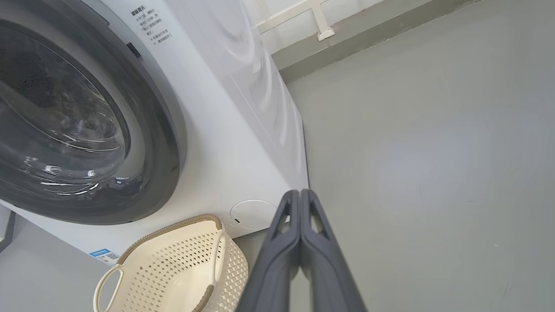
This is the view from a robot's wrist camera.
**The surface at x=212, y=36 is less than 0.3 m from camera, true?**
no

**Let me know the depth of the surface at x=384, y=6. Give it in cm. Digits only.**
105.5

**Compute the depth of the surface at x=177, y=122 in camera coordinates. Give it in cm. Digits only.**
40.3

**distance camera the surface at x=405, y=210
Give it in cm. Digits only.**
47.9

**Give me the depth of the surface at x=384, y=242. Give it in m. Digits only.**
0.458

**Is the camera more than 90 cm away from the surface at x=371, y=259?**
no

